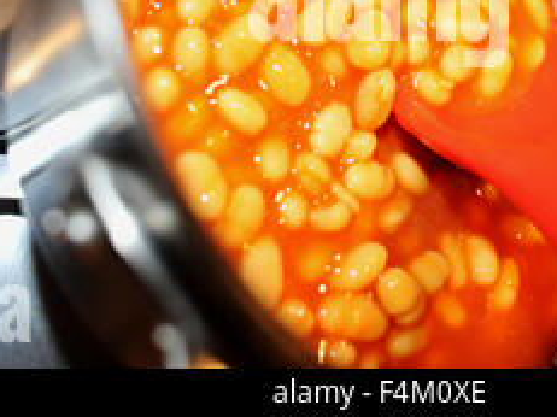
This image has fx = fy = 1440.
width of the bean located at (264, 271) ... 0.3 inches.
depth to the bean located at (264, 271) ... 11.0 inches.
